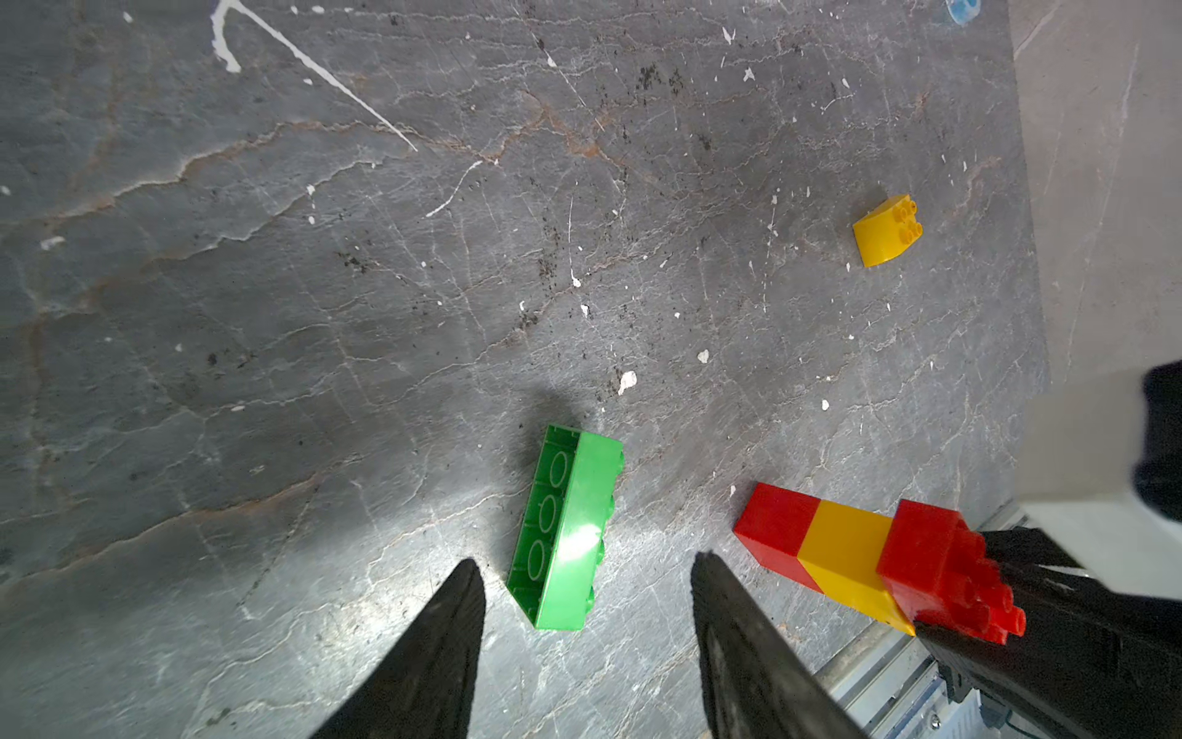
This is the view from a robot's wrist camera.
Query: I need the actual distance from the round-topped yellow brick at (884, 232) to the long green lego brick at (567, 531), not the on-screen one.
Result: 296 mm
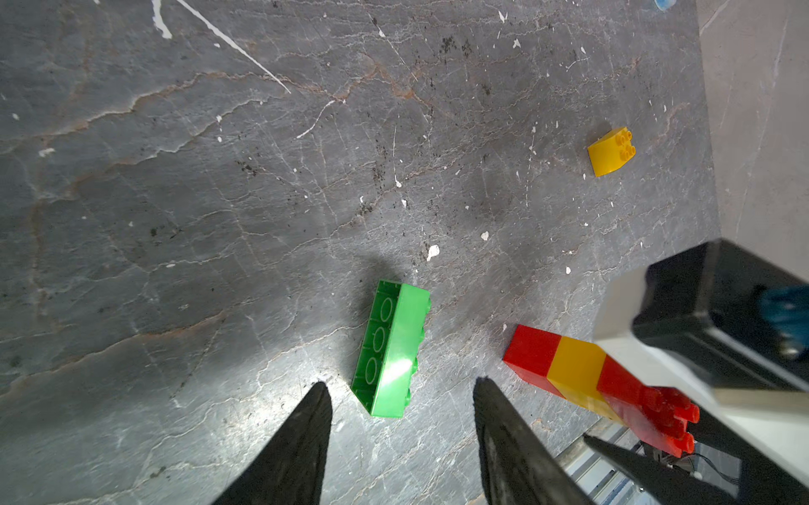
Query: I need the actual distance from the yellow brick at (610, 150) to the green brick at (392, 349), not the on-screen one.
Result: 296 mm
